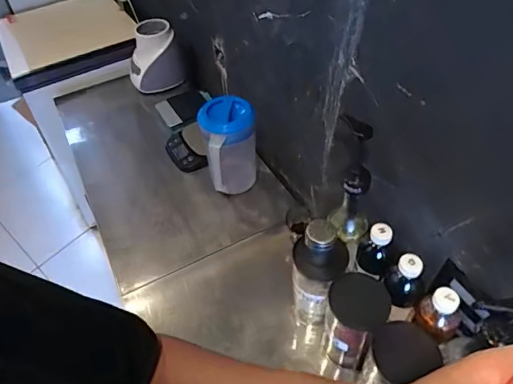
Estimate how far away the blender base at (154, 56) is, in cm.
135.0
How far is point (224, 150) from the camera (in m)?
0.924
